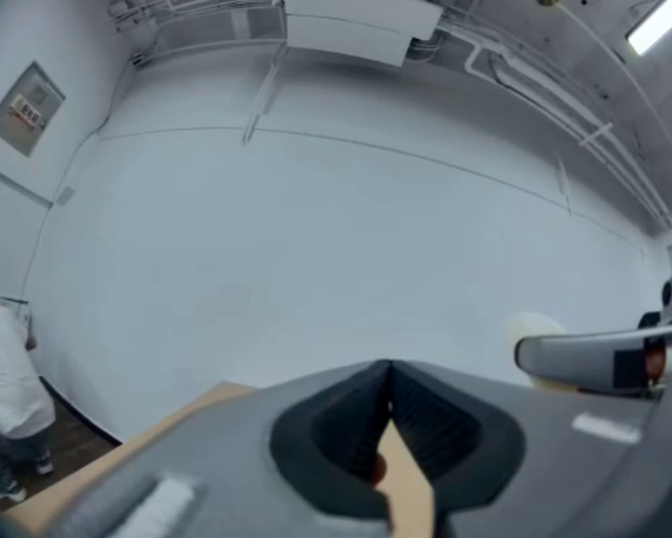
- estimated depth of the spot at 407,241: 39 inches.
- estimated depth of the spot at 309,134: 43 inches.
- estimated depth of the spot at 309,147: 42 inches.
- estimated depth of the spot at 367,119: 44 inches.
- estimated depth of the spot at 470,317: 36 inches.
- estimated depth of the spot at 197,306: 35 inches.
